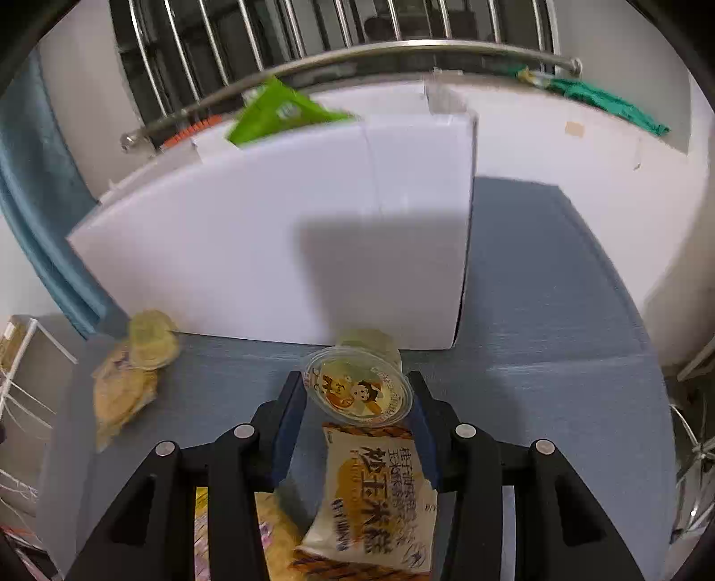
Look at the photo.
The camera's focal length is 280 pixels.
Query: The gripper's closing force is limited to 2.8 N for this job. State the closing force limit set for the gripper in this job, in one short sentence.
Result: The gripper's closing force limit is 2.8 N.
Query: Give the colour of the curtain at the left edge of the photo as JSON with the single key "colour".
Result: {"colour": "blue"}
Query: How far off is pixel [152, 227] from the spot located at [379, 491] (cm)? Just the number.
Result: 15.8
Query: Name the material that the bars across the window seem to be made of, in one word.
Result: Metal
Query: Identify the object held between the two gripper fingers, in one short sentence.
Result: It is a small, clear cup with a printed lid.
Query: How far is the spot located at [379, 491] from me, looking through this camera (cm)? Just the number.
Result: 9.0
